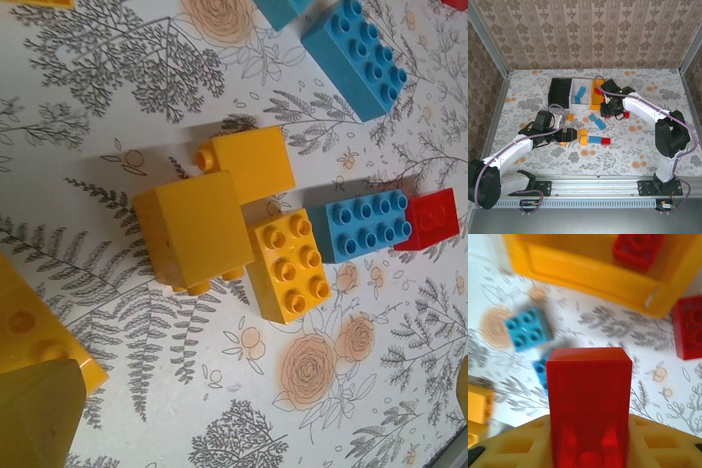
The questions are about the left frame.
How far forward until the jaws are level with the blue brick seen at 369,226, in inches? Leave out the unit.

4.8

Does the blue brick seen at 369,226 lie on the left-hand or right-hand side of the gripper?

right

